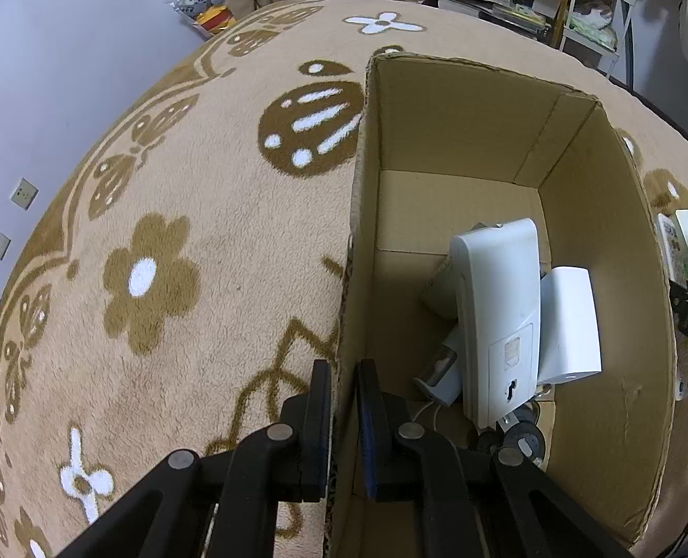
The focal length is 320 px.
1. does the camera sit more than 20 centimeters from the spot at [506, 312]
No.
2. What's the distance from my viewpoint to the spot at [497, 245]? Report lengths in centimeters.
~13.1 centimeters.
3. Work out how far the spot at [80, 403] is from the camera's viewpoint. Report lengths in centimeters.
~19.6 centimeters.
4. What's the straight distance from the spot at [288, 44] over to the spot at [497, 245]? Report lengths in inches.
~14.9 inches.
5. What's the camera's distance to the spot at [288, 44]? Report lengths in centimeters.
~33.1 centimeters.
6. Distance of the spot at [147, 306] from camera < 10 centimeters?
No.
